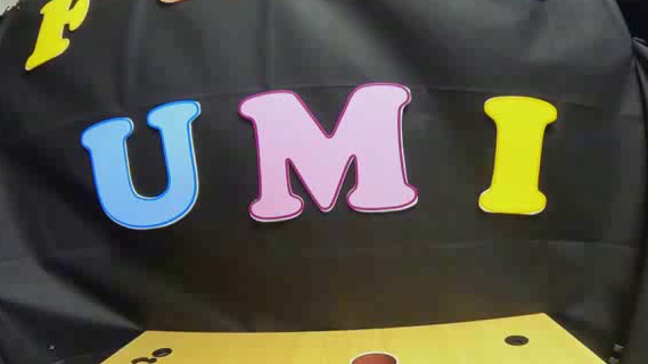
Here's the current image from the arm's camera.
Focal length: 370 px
Query: Is the spot at pixel x=160, y=41 out past 50 centimeters from the camera? Format: JSON
Result: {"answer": true}
Query: Checking: how far is the spot at pixel x=169, y=200 from my camera right now (cm)? Format: JSON
Result: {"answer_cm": 77.7}
Query: Tell me how far into the scene the spot at pixel x=180, y=168 sits, measured from the camera. Report lengths in cm. Format: JSON
Result: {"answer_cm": 76.7}
Query: Give me the range from the camera to the spot at pixel x=248, y=187. Report lengths in cm. Format: JSON
Result: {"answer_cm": 77.2}
Query: Depth to the spot at pixel x=91, y=59, please. Report lengths in cm. Format: JSON
Result: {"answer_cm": 73.3}
